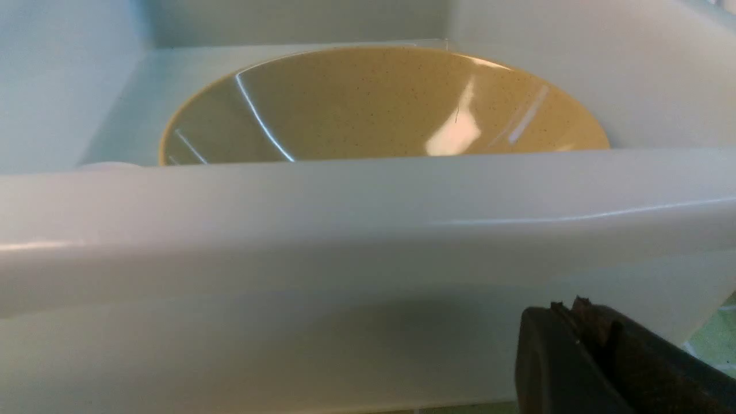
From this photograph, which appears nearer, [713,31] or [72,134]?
[713,31]

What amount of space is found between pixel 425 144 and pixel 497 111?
52mm

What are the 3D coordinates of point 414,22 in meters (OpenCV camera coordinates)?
(0.050, -0.216, 0.588)

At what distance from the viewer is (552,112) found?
314 millimetres

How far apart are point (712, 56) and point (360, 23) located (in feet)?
1.362

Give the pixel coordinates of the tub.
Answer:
(345, 202)

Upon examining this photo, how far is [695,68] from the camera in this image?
242mm

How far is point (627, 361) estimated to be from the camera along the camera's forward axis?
0.092m

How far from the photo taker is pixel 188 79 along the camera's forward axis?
52.0 centimetres

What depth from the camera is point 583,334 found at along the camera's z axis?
102 mm

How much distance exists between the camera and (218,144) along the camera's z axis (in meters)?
0.294

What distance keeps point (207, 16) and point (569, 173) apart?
0.527 meters

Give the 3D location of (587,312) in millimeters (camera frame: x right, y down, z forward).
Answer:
(45, 21, 108)

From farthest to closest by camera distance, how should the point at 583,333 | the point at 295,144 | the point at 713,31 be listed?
the point at 295,144, the point at 713,31, the point at 583,333

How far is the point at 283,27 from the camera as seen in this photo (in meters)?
0.583

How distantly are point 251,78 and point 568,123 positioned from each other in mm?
191

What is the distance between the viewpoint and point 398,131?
0.362m
